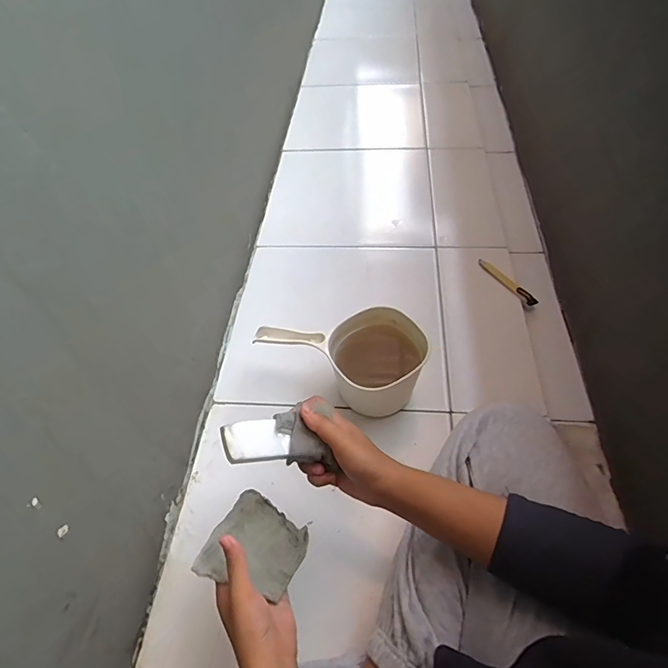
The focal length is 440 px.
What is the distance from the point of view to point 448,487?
0.422 meters

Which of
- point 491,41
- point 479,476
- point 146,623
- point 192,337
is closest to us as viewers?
point 479,476

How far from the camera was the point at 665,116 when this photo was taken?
0.467 metres

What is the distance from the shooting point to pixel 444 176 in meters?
1.152

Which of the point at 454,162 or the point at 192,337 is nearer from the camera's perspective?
the point at 192,337

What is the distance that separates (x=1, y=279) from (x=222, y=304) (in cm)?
49.8

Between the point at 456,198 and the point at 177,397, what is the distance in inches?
32.41

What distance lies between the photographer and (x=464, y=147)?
1.197 meters

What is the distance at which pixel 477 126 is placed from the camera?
1213 mm

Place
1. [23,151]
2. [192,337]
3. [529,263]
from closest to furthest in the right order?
[23,151]
[192,337]
[529,263]

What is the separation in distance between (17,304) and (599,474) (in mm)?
745

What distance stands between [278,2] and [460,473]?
1.322 m

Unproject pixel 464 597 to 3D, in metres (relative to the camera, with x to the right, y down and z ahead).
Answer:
(0.129, 0.260, 0.439)

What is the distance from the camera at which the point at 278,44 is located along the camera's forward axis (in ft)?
4.060

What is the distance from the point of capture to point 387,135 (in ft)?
4.976

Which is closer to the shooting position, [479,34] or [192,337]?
[192,337]

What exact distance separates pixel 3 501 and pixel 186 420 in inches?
13.62

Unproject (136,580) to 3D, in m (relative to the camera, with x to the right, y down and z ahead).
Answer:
(-0.244, 0.305, 0.550)

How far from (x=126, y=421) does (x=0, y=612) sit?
20.6 centimetres

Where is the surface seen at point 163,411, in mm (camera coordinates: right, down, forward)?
(-234, 106, 610)

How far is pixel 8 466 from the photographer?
1.167ft

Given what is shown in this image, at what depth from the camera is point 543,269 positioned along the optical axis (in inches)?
35.76

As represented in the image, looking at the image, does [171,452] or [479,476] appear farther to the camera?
[171,452]
